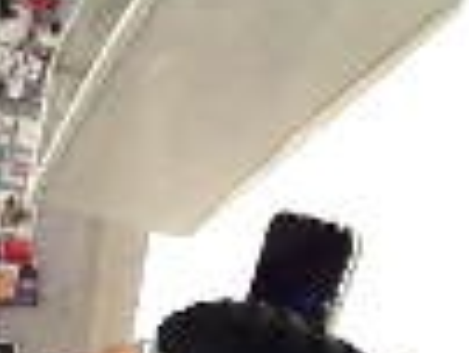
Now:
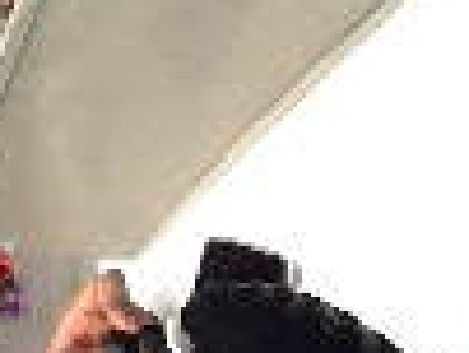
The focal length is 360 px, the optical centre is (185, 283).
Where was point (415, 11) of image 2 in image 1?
[463, 28]
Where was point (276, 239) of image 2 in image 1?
[343, 215]
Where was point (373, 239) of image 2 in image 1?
[426, 216]
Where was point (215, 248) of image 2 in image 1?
[282, 222]
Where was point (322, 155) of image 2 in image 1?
[380, 146]
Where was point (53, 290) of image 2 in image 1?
[72, 277]
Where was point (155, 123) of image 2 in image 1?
[237, 109]
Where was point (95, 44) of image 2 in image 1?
[202, 35]
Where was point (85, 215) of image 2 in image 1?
[157, 191]
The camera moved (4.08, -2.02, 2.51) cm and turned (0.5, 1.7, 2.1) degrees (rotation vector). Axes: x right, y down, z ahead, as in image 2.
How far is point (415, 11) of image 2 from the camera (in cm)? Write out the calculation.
Match in image 1: (463, 28)
Lens distortion: too large to triangulate
Depth ~ 13.8 cm
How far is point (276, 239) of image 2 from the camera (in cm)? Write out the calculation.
Match in image 1: (343, 215)
Lens distortion: too large to triangulate
Depth ~ 21.0 cm
